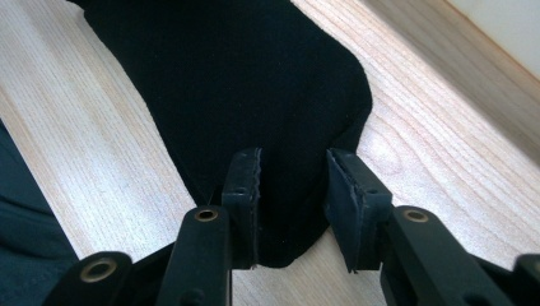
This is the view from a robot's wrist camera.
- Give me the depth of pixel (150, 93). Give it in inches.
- Roughly 4.5 in.
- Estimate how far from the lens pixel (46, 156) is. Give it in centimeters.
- I'd say 13.3 cm.
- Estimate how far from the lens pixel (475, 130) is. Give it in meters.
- The depth is 0.110 m.
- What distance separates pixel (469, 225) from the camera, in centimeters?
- Roughly 10.5 cm.
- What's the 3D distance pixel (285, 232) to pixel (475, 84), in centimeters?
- Looks like 9.8 cm.
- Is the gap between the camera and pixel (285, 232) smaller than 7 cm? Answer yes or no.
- no
